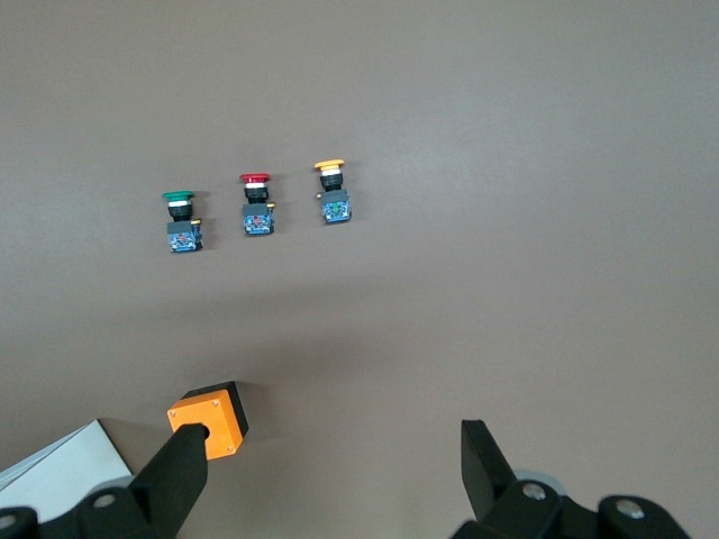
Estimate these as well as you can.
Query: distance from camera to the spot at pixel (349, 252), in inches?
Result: approximately 23.2 in
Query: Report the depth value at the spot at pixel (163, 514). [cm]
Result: approximately 11.9 cm
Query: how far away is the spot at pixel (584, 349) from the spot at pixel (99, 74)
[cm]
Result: approximately 75.0 cm
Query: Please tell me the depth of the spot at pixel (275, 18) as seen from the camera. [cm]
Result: approximately 54.9 cm
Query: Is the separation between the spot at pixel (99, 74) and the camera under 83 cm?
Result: yes
